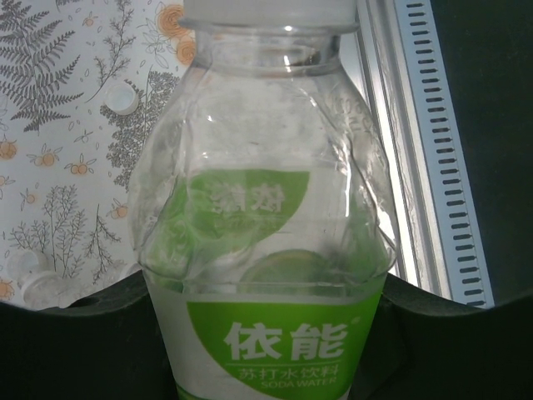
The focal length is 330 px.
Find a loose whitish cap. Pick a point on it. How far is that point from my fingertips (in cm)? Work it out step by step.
Where the fingertips would meet: at (266, 241), depth ≈ 14.9 cm
Loose whitish cap: at (125, 97), depth ≈ 33.5 cm
Ahead = object depth - fingertip depth = 33.5 - 14.9 = 18.6 cm
Right of the fingertips ≈ -14.4 cm
Down from the fingertips ≈ -12.5 cm
Straight-line distance = sqrt(ahead^2 + right^2 + down^2) = sqrt(18.6^2 + (-14.4)^2 + (-12.5)^2) = 26.6 cm
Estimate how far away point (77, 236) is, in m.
0.319
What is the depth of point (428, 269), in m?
0.318
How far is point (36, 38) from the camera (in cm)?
34.8
